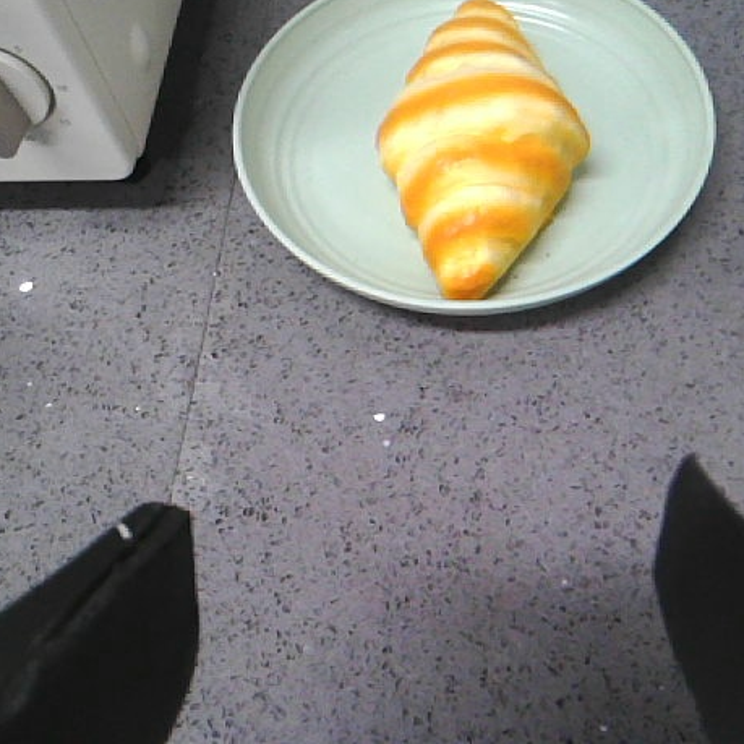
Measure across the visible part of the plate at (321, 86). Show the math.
Real size: about 19.2 cm
Opposite edges: (234, 140), (714, 140)
Size in the image = 714 - 234 = 480 px
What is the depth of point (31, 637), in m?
0.079
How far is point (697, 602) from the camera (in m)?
0.100
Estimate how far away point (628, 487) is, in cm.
27.5
